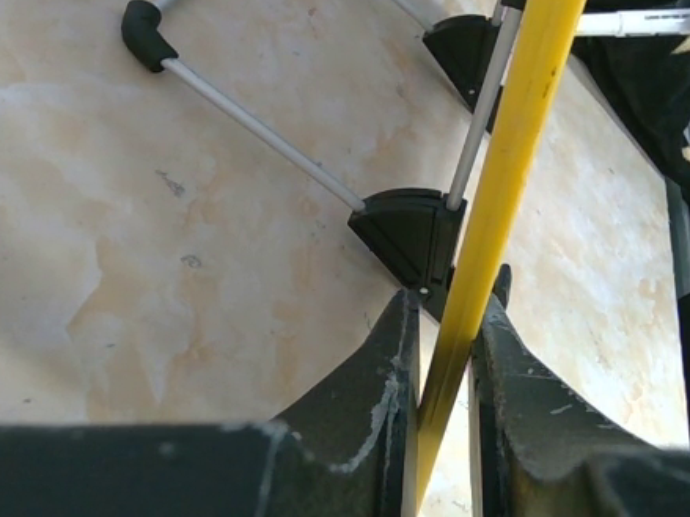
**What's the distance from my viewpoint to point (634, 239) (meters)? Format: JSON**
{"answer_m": 0.470}

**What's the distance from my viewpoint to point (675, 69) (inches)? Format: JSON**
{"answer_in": 21.2}

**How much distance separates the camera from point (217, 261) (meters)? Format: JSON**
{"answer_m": 0.211}

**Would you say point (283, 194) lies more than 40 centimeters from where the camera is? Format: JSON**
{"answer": false}

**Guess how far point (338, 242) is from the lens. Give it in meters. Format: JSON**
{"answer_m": 0.251}

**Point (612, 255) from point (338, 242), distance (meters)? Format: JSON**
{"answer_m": 0.246}

